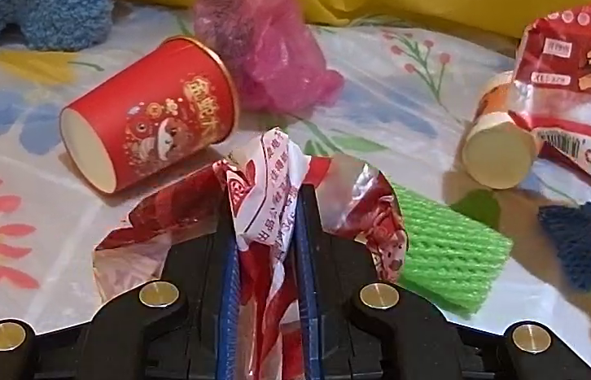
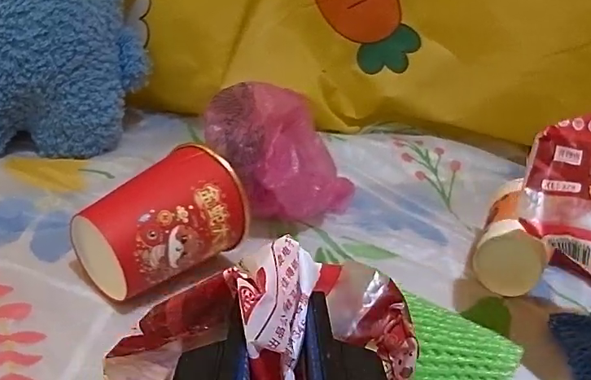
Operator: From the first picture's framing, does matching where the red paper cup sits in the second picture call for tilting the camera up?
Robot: yes
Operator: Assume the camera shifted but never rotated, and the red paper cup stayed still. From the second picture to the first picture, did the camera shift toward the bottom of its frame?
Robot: yes
